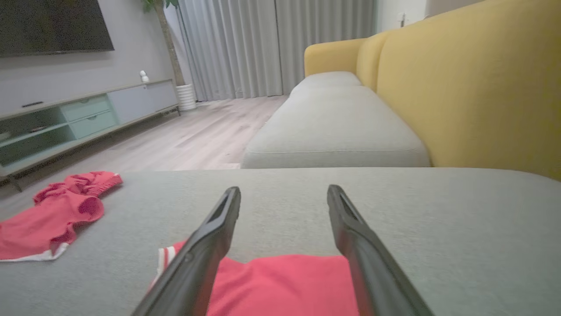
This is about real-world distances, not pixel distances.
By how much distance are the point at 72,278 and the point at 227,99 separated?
4.101 metres

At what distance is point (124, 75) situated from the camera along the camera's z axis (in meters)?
2.617

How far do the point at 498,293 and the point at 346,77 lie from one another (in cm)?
214.0

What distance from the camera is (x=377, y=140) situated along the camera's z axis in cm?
61.4

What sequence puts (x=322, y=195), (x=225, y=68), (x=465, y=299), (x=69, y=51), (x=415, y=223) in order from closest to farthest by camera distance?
(x=465, y=299)
(x=415, y=223)
(x=322, y=195)
(x=69, y=51)
(x=225, y=68)

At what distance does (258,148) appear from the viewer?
0.687 meters

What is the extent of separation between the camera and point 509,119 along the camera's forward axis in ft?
1.397

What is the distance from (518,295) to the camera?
0.596 feet

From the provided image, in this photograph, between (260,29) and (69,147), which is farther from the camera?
(260,29)

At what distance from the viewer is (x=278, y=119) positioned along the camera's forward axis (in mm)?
877

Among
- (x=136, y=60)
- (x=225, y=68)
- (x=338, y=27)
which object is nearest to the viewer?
(x=136, y=60)

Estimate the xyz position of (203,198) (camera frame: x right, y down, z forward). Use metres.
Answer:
(-0.134, 0.039, 0.375)

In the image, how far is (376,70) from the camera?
146.1cm

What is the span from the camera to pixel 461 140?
19.70 inches

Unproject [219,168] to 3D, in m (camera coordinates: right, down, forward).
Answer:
(-0.396, -0.043, 1.395)

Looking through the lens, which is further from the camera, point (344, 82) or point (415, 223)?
point (344, 82)

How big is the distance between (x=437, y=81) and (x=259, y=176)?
57.4cm

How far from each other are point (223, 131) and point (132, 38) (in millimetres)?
1970

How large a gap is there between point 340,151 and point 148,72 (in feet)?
11.232

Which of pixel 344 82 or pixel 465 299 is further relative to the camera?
pixel 344 82

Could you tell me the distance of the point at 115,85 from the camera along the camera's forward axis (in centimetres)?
251.0

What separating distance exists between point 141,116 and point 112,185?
8.086ft

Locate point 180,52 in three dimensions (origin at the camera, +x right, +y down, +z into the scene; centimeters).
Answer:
(-164.9, -202.3, 350.2)
